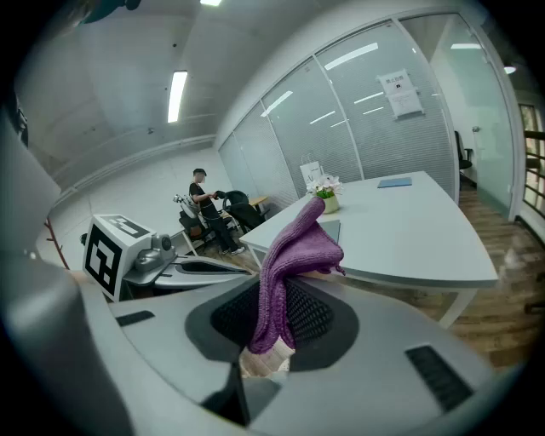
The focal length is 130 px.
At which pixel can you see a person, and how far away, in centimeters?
(204, 204), 209.9 centimeters

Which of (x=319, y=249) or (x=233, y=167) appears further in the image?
(x=233, y=167)

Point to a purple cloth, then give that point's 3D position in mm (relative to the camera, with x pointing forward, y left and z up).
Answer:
(295,260), at (100, -17, -36)

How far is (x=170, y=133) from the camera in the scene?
8.528 feet

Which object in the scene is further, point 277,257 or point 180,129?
point 180,129

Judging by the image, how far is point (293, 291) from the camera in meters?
0.091

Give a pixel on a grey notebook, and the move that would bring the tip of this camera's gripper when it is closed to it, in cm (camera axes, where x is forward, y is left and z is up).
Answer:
[332, 229], offset (36.4, -23.1, 0.0)

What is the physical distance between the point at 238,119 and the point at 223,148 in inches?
44.70

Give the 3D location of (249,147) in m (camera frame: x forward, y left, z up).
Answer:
(2.576, 0.527, 1.472)

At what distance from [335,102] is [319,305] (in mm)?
1859

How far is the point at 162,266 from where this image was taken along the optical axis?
0.119 m

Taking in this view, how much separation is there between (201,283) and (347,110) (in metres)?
1.809

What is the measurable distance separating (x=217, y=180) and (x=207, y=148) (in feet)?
3.708

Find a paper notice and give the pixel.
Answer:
[403, 94]

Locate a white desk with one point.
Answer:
(417, 235)

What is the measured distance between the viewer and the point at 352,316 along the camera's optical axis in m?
0.048

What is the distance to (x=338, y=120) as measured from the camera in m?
1.219

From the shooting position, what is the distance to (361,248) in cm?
32.9

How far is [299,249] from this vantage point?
0.108 metres

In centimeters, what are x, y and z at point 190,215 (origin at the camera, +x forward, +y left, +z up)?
(204.4, 148.3, 1.2)

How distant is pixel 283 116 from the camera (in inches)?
66.88

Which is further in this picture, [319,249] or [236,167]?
[236,167]
